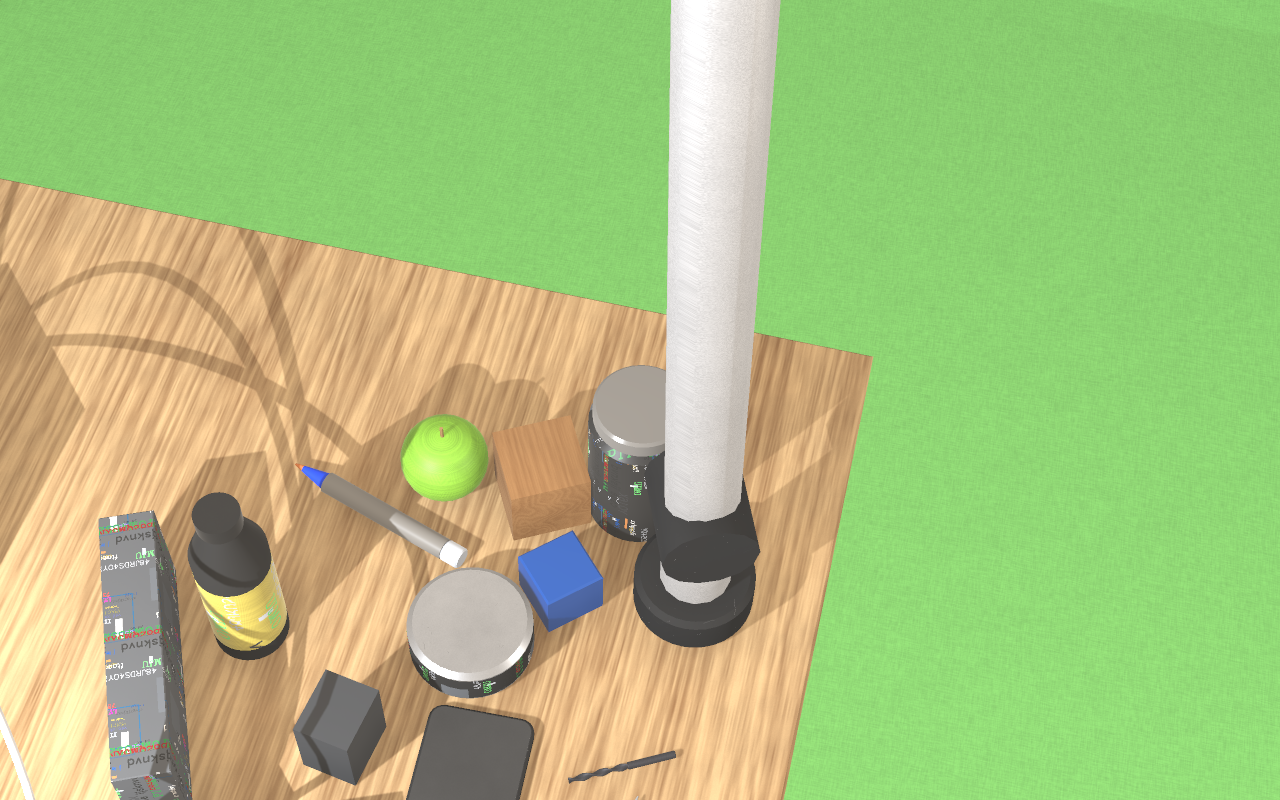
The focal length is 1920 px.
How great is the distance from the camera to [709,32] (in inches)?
33.02

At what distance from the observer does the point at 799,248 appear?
242.4cm

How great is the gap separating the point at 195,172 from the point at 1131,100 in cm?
124.4

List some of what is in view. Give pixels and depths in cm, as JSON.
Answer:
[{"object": "marker", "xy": [387, 516], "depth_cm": 134.6}, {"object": "block", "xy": [340, 727], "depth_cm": 121.2}]

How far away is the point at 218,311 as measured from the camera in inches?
57.40

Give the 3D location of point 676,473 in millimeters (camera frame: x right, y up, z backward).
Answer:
(22, -45, -1164)

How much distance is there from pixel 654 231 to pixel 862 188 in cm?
28.0

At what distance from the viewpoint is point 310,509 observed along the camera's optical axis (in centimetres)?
136.4

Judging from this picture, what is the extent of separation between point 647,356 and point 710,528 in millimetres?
277

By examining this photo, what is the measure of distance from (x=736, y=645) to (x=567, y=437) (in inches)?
7.30

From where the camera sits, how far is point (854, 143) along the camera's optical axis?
2523mm

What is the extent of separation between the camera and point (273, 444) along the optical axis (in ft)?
4.572

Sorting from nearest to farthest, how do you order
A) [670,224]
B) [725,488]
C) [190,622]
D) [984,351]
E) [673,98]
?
[673,98] → [670,224] → [725,488] → [190,622] → [984,351]

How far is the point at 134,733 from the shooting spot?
3.860 feet

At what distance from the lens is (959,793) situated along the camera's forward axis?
2026 mm

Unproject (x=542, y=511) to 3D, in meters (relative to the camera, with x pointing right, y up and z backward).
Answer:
(-0.068, -0.078, -1.332)

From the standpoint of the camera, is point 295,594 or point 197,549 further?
point 295,594

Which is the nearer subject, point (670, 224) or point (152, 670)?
point (670, 224)
